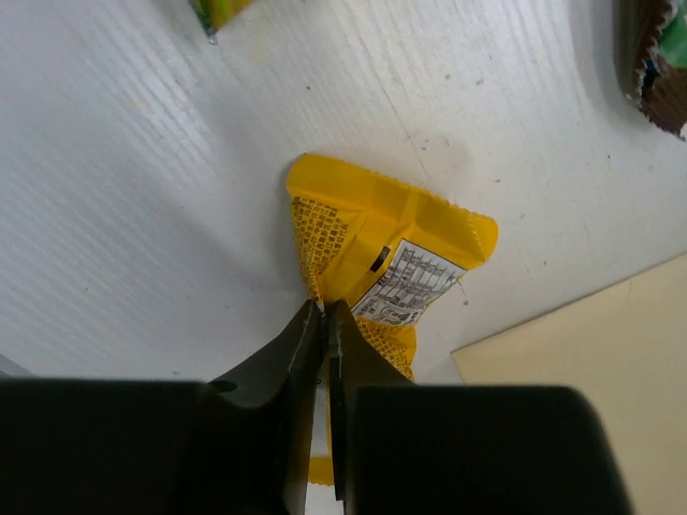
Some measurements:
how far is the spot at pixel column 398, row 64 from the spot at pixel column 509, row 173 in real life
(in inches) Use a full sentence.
The real-world distance between the spot at pixel column 509, row 173 and the spot at pixel column 398, row 64 is approximately 2.1 in.
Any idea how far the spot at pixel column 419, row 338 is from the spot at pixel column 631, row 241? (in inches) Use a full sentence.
The Euclidean distance from the spot at pixel column 419, row 338 to the spot at pixel column 631, row 241 measures 3.7 in.
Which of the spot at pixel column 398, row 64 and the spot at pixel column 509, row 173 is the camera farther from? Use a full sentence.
Seen from the camera, of the spot at pixel column 398, row 64 and the spot at pixel column 509, row 173 the further one is the spot at pixel column 509, row 173.
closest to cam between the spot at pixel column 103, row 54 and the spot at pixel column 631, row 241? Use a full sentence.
Of the spot at pixel column 103, row 54 and the spot at pixel column 631, row 241, the camera is closer to the spot at pixel column 103, row 54.
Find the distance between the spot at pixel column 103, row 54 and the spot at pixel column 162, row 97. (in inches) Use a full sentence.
A string stretched from the spot at pixel column 103, row 54 to the spot at pixel column 162, row 97 would measure 0.7 in.
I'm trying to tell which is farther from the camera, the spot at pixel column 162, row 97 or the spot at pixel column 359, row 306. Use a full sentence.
Between the spot at pixel column 162, row 97 and the spot at pixel column 359, row 306, the more distant from the lens is the spot at pixel column 359, row 306.
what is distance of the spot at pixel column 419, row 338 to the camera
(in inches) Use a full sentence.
From the viewpoint of this photo, the spot at pixel column 419, row 338 is 7.0 in away.
